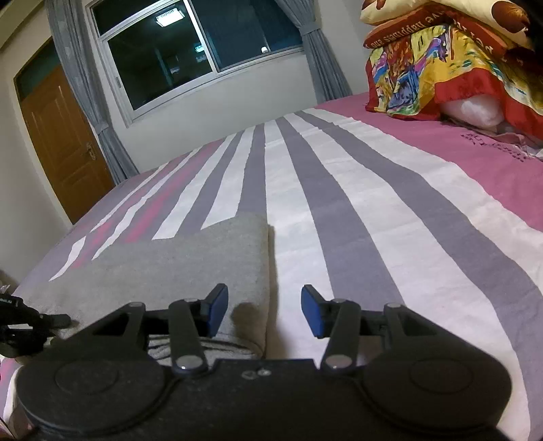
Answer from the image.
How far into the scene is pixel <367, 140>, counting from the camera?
Close to 0.44 meters.
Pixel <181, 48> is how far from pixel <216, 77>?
Around 0.43 meters.
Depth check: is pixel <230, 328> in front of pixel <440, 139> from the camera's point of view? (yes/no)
Yes.
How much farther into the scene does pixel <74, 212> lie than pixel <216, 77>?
0.36 meters more distance.
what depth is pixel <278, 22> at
About 1.51 meters from the camera.
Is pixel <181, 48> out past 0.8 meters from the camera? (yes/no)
Yes.
